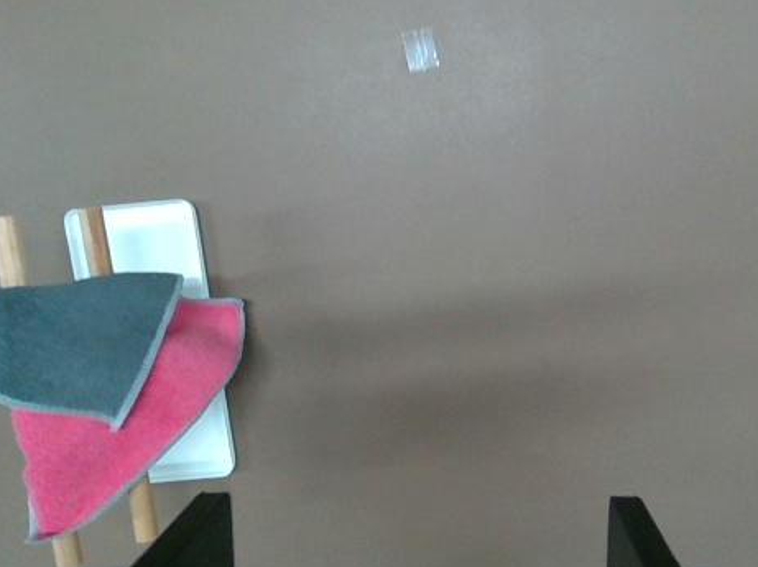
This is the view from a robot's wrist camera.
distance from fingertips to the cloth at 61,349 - 34.8 cm
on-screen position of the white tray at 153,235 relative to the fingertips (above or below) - above
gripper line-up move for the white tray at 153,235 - 24.5 cm left; 5.6 cm up
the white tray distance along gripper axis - 36.3 cm
